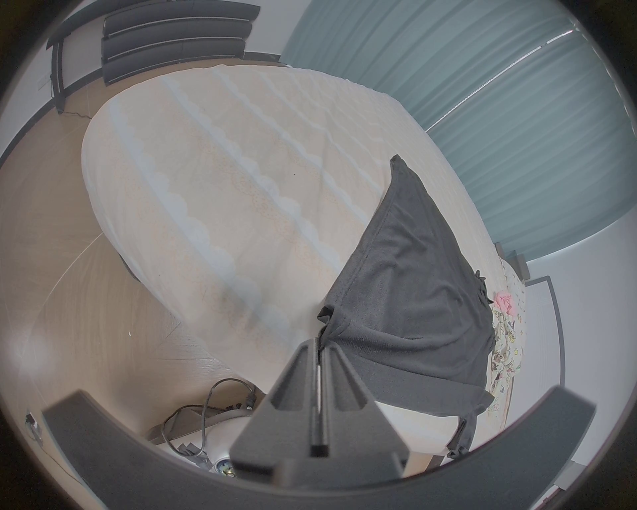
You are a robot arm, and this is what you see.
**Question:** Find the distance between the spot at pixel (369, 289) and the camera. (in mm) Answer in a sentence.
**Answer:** The spot at pixel (369, 289) lies at roughly 163 mm from the camera.

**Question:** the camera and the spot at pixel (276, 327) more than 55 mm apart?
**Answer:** yes

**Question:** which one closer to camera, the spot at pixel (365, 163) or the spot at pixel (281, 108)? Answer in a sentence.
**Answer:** Checking the spot at pixel (365, 163) against the spot at pixel (281, 108), the one with less depth is the spot at pixel (281, 108).

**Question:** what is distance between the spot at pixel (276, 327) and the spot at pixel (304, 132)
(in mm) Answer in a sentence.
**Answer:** The spot at pixel (276, 327) and the spot at pixel (304, 132) sit about 243 mm from each other.

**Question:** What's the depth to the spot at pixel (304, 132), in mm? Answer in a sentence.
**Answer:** The range from the camera to the spot at pixel (304, 132) is 210 mm.

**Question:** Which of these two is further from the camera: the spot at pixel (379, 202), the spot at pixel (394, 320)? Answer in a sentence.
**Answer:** Of the spot at pixel (379, 202) and the spot at pixel (394, 320), the one farther from the camera is the spot at pixel (379, 202).

